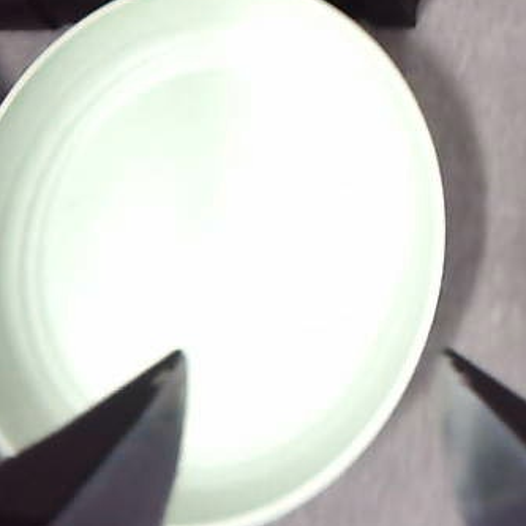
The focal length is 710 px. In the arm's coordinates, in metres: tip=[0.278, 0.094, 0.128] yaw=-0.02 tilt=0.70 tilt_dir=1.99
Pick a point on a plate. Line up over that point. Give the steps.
Plate: at (204, 180)
Going straight down, the gripper lands at: (406, 385)
Offset right in the picture ≈ -0.087 m
Offset up in the picture ≈ 0.081 m
Picture right, in the arm's axes = (cos(yaw), sin(yaw)) = (cos(-0.02), sin(-0.02)) = (1.000, -0.020)
Picture up, in the arm's axes = (-sin(yaw), cos(yaw)) = (0.020, 1.000)
Move = offset right * picture right + offset up * picture up = -0.087 * (1.000, -0.020) + 0.081 * (0.020, 1.000) = (-0.085, 0.083) m
Target = tip + move = (0.278, 0.094) + (-0.085, 0.083) = (0.193, 0.177) m
Length of the move = sqrt((-0.085)^2 + 0.083^2) = 0.119 m
Lined up before the move (within 0.02 m)? 0.119 >= 0.02, so no
